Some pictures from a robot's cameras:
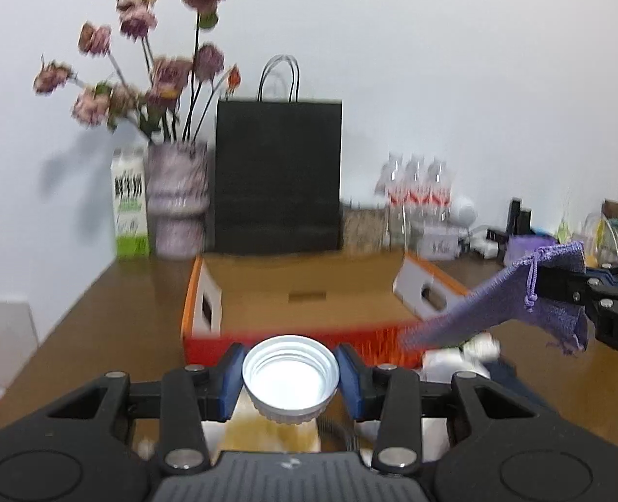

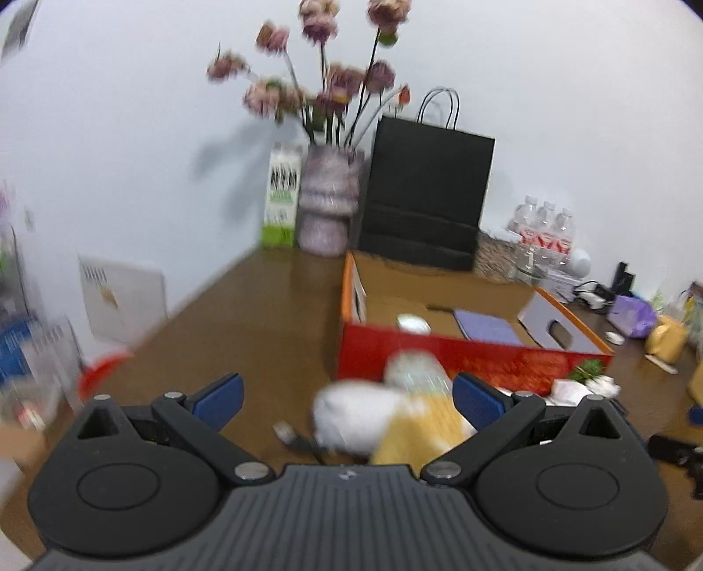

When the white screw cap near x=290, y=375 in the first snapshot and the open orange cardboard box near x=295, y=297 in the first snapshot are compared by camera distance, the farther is the open orange cardboard box.
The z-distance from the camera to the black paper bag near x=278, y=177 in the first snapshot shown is 0.725 m.
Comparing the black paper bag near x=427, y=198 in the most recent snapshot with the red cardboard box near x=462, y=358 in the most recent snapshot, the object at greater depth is the black paper bag.
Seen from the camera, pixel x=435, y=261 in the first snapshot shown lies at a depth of 0.776 m.
